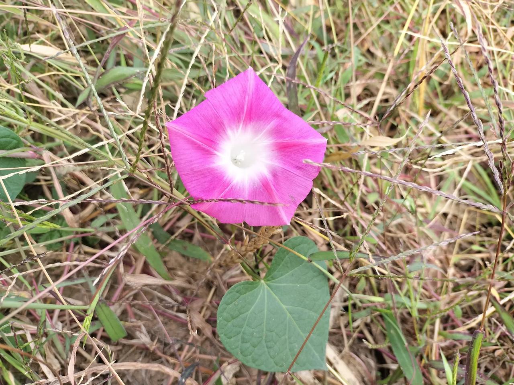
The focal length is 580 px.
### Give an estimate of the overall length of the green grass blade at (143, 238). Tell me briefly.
Looks like 1.8 inches.

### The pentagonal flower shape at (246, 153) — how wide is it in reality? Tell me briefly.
Close to 2.1 inches.

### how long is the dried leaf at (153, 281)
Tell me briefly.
I make the dried leaf at (153, 281) about 1.2 inches.

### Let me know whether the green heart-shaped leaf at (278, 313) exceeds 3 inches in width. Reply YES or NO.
NO

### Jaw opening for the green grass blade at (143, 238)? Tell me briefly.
Around 0.3 inches across.

